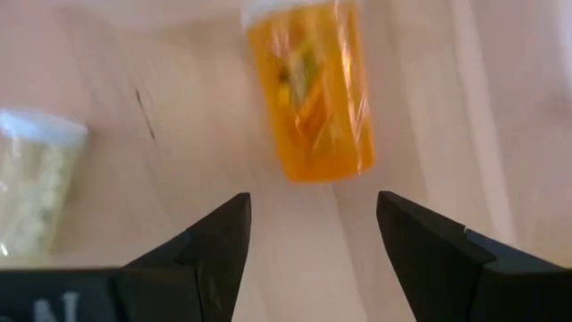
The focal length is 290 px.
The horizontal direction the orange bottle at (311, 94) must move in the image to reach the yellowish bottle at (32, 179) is left.
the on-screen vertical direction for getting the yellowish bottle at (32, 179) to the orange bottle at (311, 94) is up
